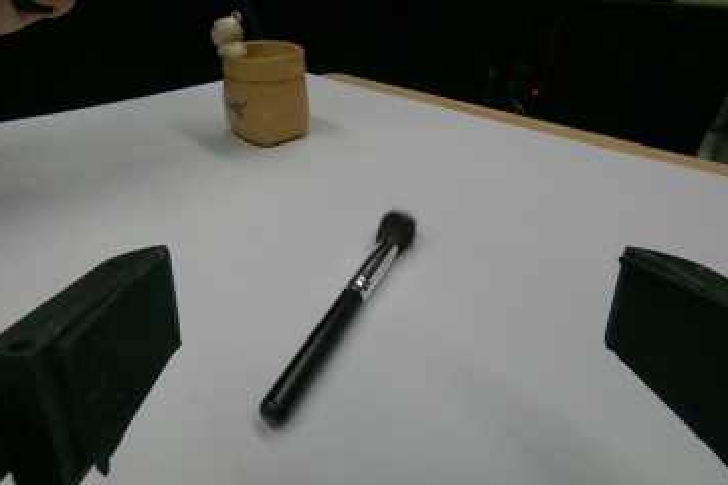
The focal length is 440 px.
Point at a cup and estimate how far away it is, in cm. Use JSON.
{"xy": [267, 93], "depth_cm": 37.6}
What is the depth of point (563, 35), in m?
1.747
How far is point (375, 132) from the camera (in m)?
0.427
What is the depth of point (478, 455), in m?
0.152
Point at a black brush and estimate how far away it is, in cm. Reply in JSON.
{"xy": [334, 320], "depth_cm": 19.4}
